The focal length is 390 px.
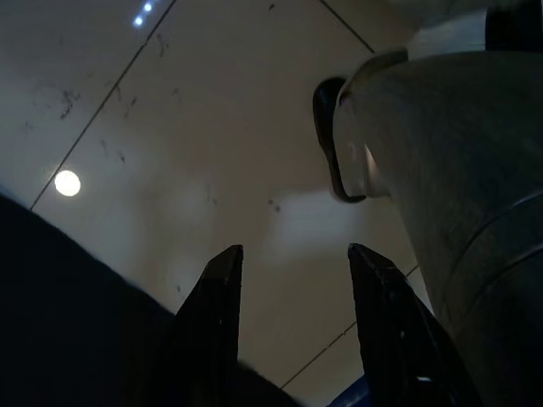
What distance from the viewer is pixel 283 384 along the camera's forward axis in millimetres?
719

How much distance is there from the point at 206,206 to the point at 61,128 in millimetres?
246

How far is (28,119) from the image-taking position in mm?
582

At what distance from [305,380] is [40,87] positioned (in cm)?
65.6

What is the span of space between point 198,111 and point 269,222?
0.20 meters

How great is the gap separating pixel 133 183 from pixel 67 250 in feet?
0.51

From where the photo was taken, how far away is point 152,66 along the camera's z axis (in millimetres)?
567

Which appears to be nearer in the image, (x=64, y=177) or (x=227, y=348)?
(x=227, y=348)

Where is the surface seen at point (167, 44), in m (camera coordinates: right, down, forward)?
(-0.148, -0.226, 0.557)

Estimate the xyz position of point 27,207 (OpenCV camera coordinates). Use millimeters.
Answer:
(-384, 7, 611)

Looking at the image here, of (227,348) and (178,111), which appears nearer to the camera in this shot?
(227,348)

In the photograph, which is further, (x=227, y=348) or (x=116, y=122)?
(x=116, y=122)

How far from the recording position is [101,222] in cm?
62.4

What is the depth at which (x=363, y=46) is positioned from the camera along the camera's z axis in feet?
1.79

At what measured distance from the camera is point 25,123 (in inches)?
22.94

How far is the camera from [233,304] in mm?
94

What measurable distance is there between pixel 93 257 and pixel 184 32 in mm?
379

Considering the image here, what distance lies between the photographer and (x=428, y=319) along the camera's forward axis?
7.7cm

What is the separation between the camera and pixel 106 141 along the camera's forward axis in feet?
1.96

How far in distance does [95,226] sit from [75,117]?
0.561ft

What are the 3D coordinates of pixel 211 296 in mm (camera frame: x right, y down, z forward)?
(-13, 20, 83)
